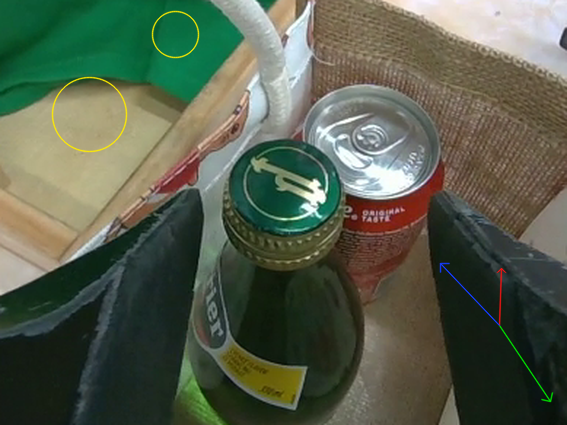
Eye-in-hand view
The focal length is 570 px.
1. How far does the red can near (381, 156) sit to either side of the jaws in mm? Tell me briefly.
About 25 millimetres to the right.
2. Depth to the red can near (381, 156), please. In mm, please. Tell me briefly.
Roughly 216 millimetres from the viewpoint.
